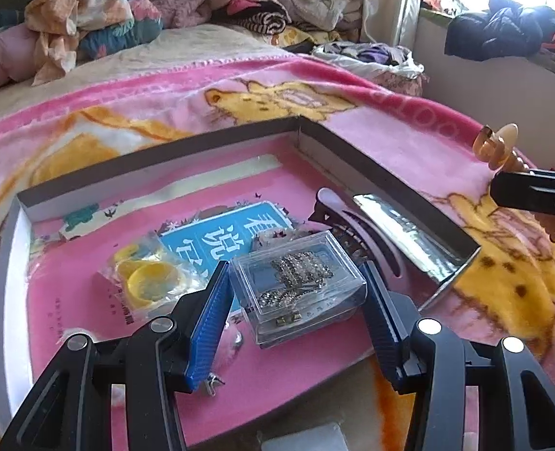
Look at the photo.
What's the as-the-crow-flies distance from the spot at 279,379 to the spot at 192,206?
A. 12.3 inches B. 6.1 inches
B. 6.1 inches

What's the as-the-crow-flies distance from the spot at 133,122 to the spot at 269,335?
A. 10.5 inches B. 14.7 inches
B. 14.7 inches

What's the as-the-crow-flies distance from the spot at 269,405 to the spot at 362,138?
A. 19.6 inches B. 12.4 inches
B. 12.4 inches

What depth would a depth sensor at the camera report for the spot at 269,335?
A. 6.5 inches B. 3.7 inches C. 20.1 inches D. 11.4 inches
B. 3.7 inches

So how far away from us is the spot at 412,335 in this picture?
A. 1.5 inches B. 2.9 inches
B. 2.9 inches

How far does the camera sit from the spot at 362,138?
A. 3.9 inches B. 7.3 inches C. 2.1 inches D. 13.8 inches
D. 13.8 inches

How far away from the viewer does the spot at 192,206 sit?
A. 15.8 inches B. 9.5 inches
B. 9.5 inches

